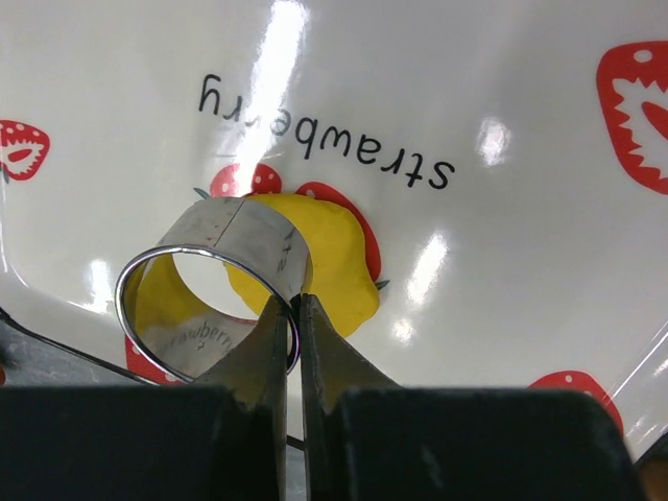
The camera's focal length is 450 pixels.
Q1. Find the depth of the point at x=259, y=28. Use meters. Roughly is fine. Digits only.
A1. 0.17

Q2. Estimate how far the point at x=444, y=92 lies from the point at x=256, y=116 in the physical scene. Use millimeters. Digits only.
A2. 73

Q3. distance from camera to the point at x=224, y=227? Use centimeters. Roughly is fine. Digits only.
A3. 14

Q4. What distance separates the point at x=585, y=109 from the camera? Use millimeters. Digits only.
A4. 159

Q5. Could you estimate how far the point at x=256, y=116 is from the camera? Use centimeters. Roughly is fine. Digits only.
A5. 18

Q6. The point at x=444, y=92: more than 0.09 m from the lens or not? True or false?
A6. True.

